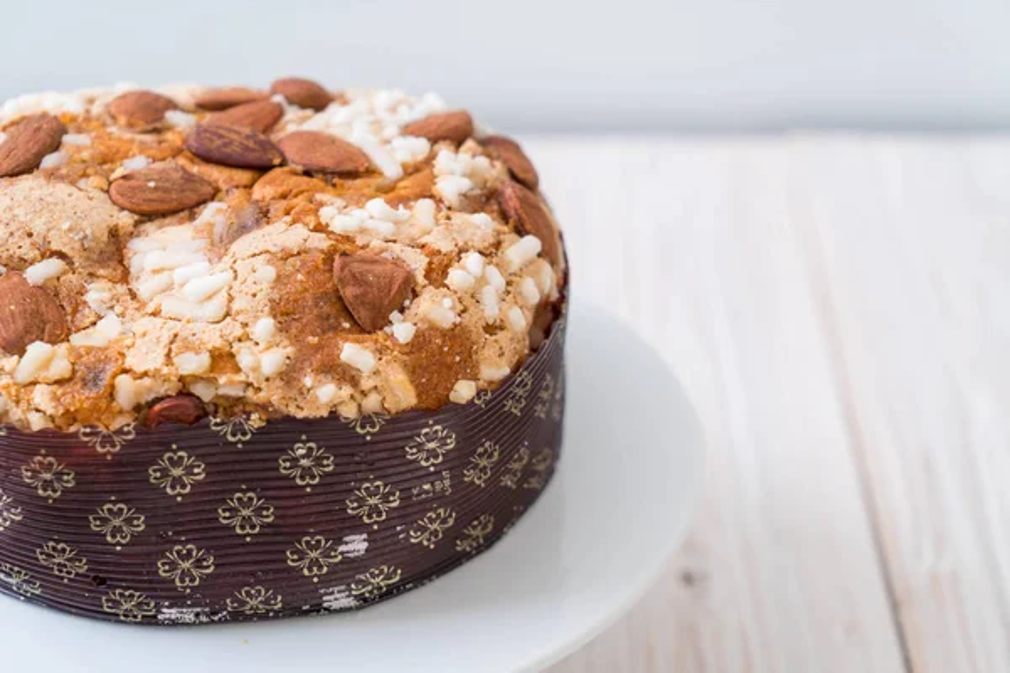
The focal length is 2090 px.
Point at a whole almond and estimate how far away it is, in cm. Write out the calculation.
Location: (160, 190)
Edge pixels: (110, 192), (214, 189)
Size in pixels = √((214 - 110)² + (192 - 189)²) = 104 px
True size ≈ 2.3 cm
Depth = focal length · true size / size in pixels = 2090 · 2.3 / 104 = 46.2 cm
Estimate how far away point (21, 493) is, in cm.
43.3
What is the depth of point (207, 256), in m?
0.446
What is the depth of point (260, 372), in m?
0.423
